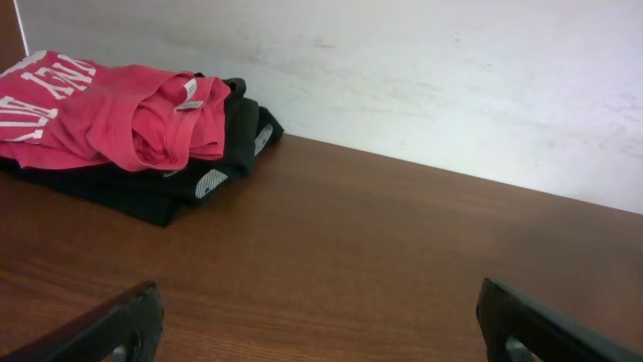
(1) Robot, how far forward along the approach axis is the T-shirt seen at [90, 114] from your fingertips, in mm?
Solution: 245 mm
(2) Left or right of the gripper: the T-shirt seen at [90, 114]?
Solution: Left
